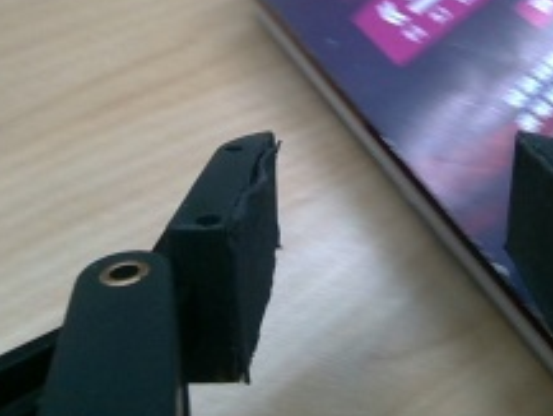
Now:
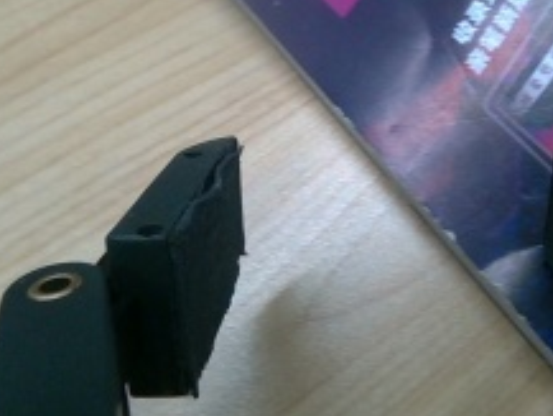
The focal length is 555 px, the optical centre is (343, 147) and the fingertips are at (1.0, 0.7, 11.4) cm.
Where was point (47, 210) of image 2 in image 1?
[131, 239]
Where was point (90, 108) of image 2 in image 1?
[169, 151]
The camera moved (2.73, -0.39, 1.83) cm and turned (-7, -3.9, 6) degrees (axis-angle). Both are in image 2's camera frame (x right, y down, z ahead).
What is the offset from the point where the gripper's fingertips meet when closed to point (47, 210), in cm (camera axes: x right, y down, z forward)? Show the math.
Match in image 1: (131, 239)
Lens distortion: small
Corrected for the turn = (131, 239) rotated by (7, 3.9, -6) degrees = (183, 188)
Disparity in x = 183 − 47 = 136 px
Pixels from centre = 183 − 343 = -160 px
Depth = (focal length × move right − pixels from centre × move ahead) ÷ disparity = (555 × 2.73 − (-160) × 1.83) ÷ 136 = (1515.15 − (-292.8)) ÷ 136 = 1807.95 ÷ 136 = 13.3 cm
Right of the camera = (x − centre x) × depth ÷ focal length = (47 − 343) × 13.3 ÷ 555 = -7.1 cm
Down from the camera = (y − centre y) × depth ÷ focal length = (210 − 147) × 13.3 ÷ 555 = 1.5 cm
From the fingertips = (right, down, depth) − fingertips = (-7.1, 1.5, 13.3) − (1.0, 0.7, 11.4) = (-8.1, 0.8, 1.9) cm
If I closed now, would that point be between the fingertips? no
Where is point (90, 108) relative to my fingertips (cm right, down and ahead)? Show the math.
Match in image 1: (169, 151)
Lens distortion: small
Corrected for the turn = (169, 151) rotated by (7, 3.9, -6) degrees = (207, 100)
Disparity in x = 207 − 90 = 117 px
Pixels from centre = 207 − 343 = -136 px
Depth = (focal length × move right − pixels from centre × move ahead) ÷ disparity = (555 × 2.73 − (-136) × 1.83) ÷ 117 = (1515.15 − (-248.88)) ÷ 117 = 1764.03 ÷ 117 = 15.1 cm
Right of the camera = (x − centre x) × depth ÷ focal length = (90 − 343) × 15.1 ÷ 555 = -6.9 cm
Down from the camera = (y − centre y) × depth ÷ focal length = (108 − 147) × 15.1 ÷ 555 = -1.1 cm
From the fingertips = (right, down, depth) − fingertips = (-6.9, -1.1, 15.1) − (1.0, 0.7, 11.4) = (-7.9, -1.8, 3.7) cm
If I closed now, would that point be between the fingertips? no
